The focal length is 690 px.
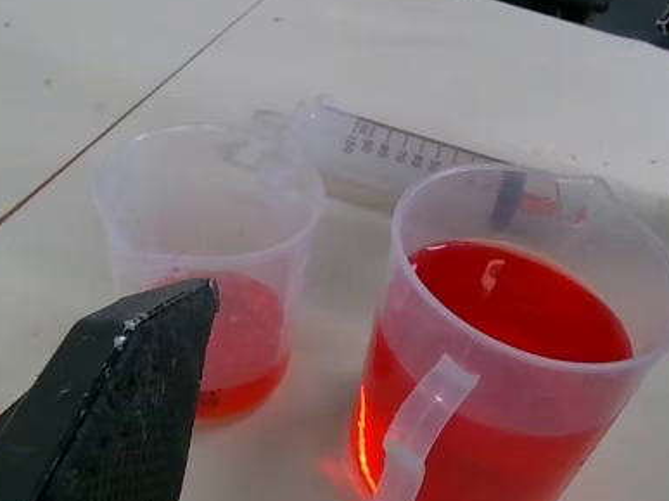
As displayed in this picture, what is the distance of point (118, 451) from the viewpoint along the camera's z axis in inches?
2.78

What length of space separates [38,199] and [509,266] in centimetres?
22.9

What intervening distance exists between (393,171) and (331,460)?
17.6 centimetres

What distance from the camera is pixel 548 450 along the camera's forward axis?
194 mm

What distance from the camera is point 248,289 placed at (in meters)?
0.229

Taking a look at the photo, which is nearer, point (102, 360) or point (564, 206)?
point (102, 360)

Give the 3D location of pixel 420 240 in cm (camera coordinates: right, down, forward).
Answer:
(3.0, -0.3, 23.5)

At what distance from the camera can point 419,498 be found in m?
0.215

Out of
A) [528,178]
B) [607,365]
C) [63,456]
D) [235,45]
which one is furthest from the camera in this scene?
[235,45]

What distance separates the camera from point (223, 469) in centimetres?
24.8

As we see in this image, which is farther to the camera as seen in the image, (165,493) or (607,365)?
(607,365)

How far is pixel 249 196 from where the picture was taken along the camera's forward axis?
26.6 cm

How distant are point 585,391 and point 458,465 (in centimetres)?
4.7

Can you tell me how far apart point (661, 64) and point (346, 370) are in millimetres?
498

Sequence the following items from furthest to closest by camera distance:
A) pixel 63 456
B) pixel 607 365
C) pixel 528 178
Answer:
pixel 528 178 > pixel 607 365 > pixel 63 456

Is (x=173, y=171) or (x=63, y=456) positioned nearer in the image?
(x=63, y=456)

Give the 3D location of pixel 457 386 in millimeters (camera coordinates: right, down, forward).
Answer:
(32, 36, 176)

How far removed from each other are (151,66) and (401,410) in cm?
35.1

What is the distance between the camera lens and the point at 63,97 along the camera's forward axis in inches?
16.25

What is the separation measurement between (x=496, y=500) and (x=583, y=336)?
0.062 meters

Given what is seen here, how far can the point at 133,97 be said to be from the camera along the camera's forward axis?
0.426 meters

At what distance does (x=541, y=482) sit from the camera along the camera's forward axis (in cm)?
20.9

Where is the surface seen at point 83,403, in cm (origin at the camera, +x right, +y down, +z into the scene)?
(-2.4, 1.5, 6.6)
